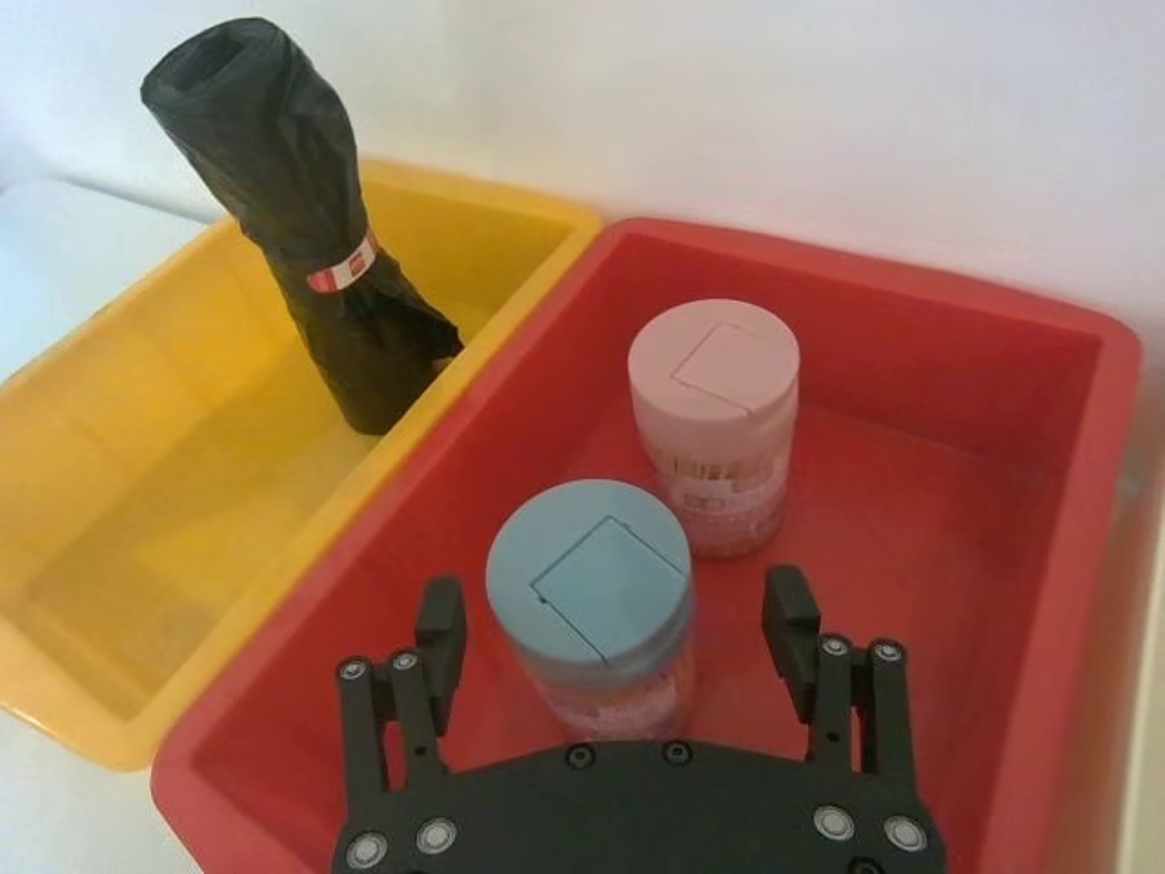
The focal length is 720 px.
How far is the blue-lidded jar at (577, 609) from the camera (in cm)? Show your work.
True span ≈ 4.6 cm
Opposite edges: (494, 609), (692, 609)
Span in the image = 692 - 494 = 198 px
Depth = focal length · true span / span in the image = 720 · 4.6 / 198 = 16.7 cm
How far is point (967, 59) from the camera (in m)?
0.194
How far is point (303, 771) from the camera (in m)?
0.197
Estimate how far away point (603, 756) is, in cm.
11.2
